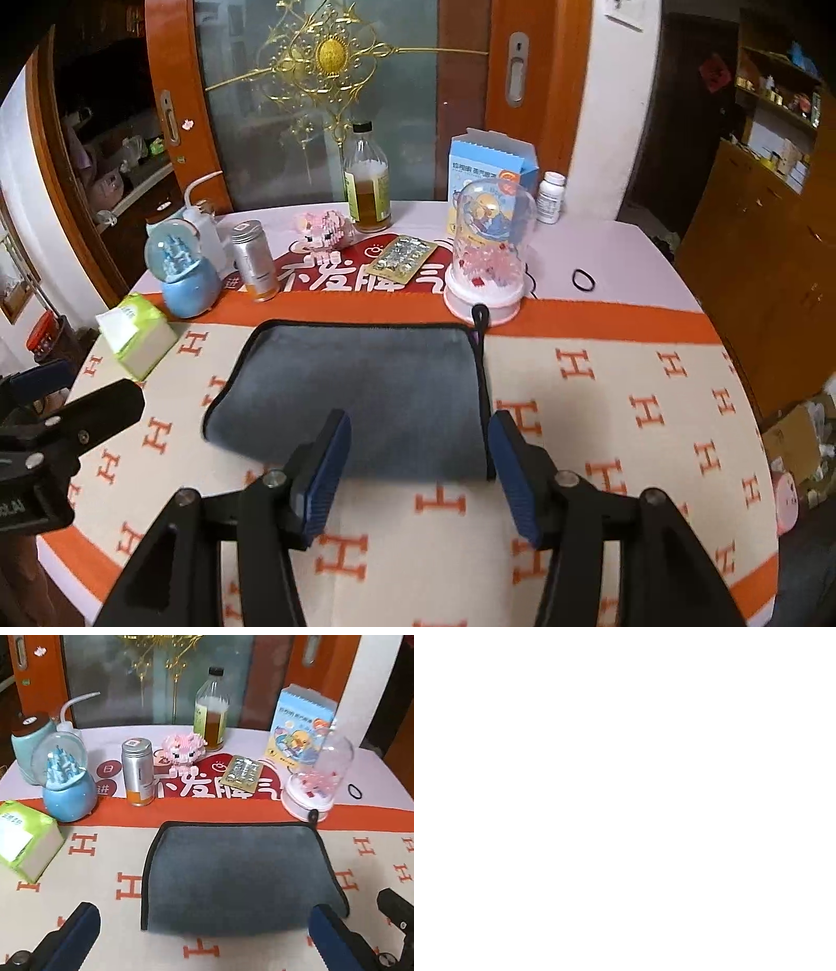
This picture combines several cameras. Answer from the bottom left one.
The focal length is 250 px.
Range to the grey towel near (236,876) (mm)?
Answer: Roughly 344 mm
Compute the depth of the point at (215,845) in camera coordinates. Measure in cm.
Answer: Roughly 38.0 cm
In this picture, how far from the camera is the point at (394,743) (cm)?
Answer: Roughly 178.8 cm
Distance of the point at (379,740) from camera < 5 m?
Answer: Yes
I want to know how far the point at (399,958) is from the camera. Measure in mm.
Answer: Roughly 260 mm
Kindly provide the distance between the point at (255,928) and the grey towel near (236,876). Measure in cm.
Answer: Roughly 8.3 cm
